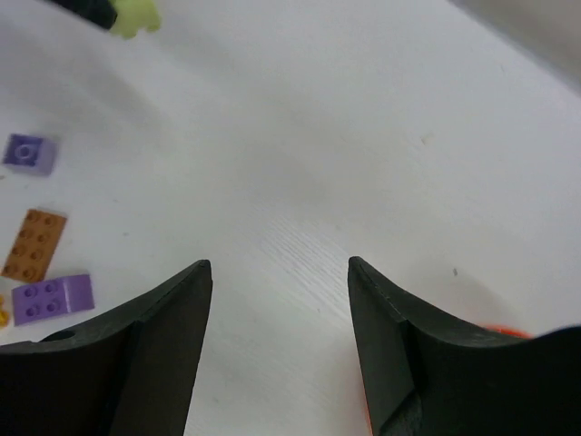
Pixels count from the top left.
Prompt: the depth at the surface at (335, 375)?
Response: The surface at (335, 375) sits about 0.327 meters away.

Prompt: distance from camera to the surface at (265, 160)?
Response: Maybe 0.368 meters.

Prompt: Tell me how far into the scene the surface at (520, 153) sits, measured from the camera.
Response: Around 0.408 meters.

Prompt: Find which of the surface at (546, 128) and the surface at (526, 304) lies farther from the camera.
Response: Looks like the surface at (546, 128).

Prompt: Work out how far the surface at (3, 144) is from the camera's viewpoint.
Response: I'd estimate 0.341 meters.

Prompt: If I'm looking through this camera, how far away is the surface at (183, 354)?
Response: Maybe 0.110 meters.

